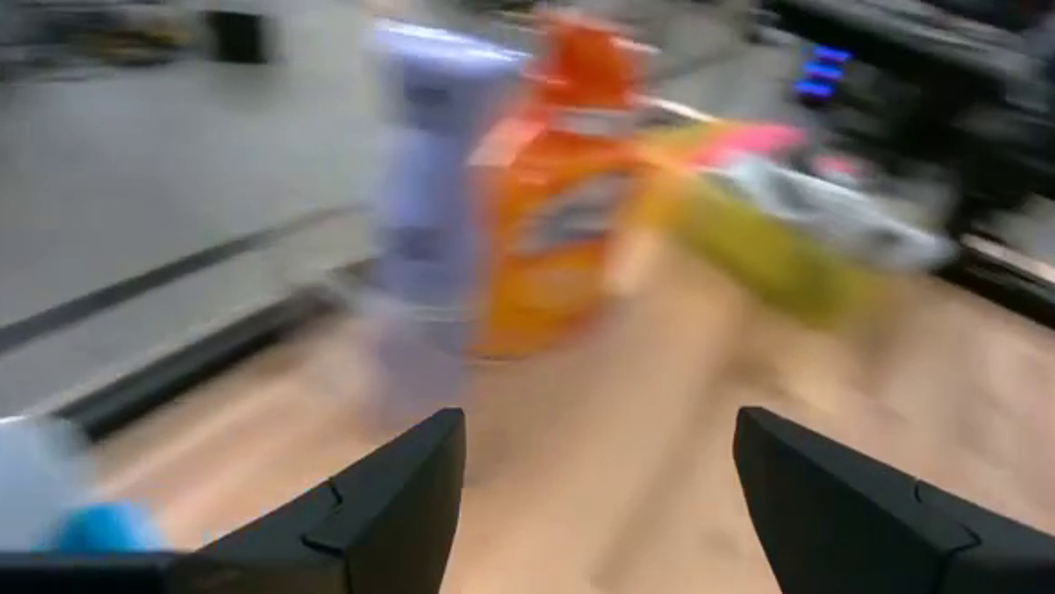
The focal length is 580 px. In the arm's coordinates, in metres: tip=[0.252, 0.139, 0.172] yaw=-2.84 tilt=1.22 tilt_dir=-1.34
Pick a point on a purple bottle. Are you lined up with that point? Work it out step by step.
Purple bottle: at (424, 200)
Where the gripper would land, going straight down: below the picture
Error right in the picture ≈ -0.053 m
Error up in the picture ≈ 0.128 m
Picture right, in the arm's axes = (cos(yaw), sin(yaw)) = (cos(-2.84), sin(-2.84)) = (-0.955, -0.297)
Picture up, in the arm's axes = (-sin(yaw), cos(yaw)) = (0.297, -0.955)
Move = error right × picture right + error up × picture up = -0.053 × (-0.955, -0.297) + 0.128 × (0.297, -0.955) = (0.089, -0.106) m
Goal = tip + move = (0.252, 0.139) + (0.089, -0.106) = (0.341, 0.033) m
Length of the move = √(0.089² + (-0.106)²) = 0.138 m
Lined up (within 0.02 m)? 0.138 ≥ 0.02, so no
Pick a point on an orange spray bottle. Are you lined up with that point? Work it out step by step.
Orange spray bottle: at (551, 180)
Where the gripper would land, going straight down: below the picture
Error right in the picture ≈ 0.000 m
Error up in the picture ≈ 0.208 m
Picture right, in the arm's axes = (cos(yaw), sin(yaw)) = (cos(-2.84), sin(-2.84)) = (-0.955, -0.297)
Picture up, in the arm's axes = (-sin(yaw), cos(yaw)) = (0.297, -0.955)
Move = error right × picture right + error up × picture up = 0.000 × (-0.955, -0.297) + 0.208 × (0.297, -0.955) = (0.062, -0.199) m
Goal = tip + move = (0.252, 0.139) + (0.062, -0.199) = (0.314, -0.060) m
Length of the move = √(0.062² + (-0.199)²) = 0.208 m
Lined up (within 0.02 m)? 0.208 ≥ 0.02, so no
